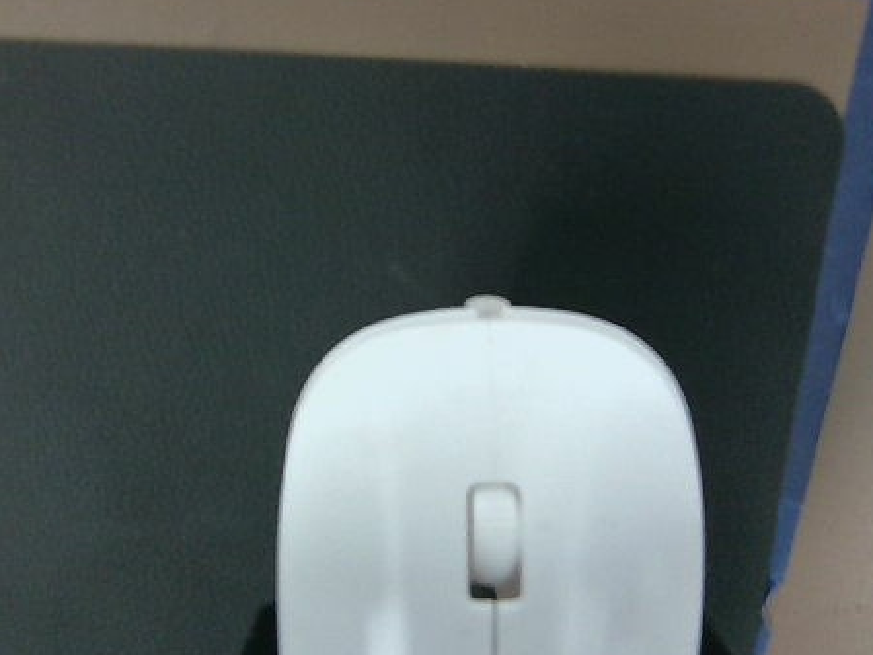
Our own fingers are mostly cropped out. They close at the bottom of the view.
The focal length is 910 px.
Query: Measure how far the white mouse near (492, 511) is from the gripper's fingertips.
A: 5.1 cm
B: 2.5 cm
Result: A
